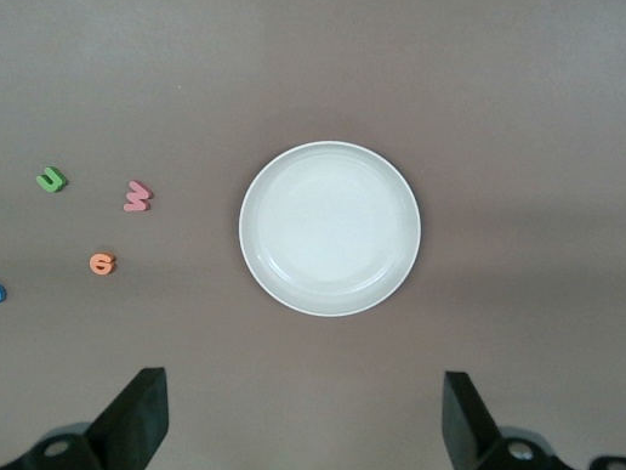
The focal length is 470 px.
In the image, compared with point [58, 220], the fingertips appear lower.
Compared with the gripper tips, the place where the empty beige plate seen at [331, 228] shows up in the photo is higher.
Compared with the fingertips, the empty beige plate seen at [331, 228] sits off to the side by 0.5 centimeters to the right.
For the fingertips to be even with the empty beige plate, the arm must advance 37.1 centimeters.
